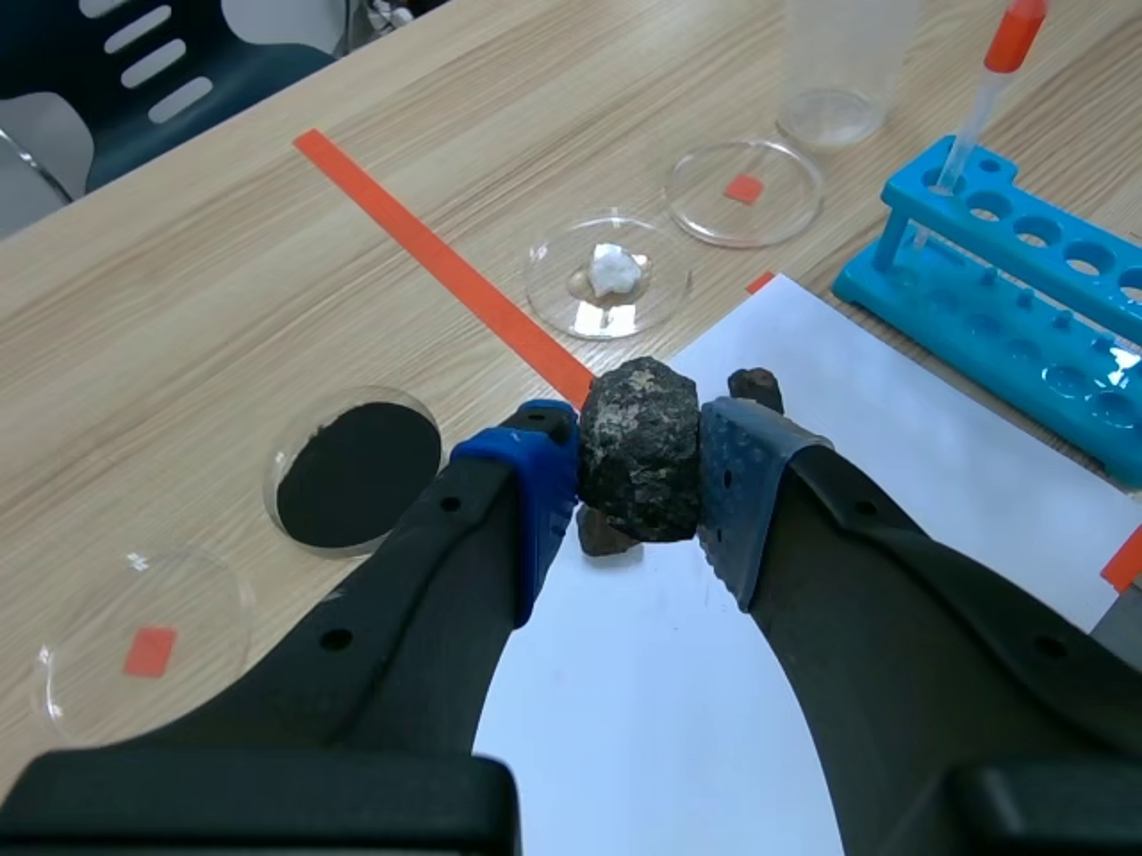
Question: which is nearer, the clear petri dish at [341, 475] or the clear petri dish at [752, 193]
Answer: the clear petri dish at [341, 475]

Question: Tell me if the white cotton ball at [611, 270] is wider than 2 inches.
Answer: no

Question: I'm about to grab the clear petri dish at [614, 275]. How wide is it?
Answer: 3.6 inches

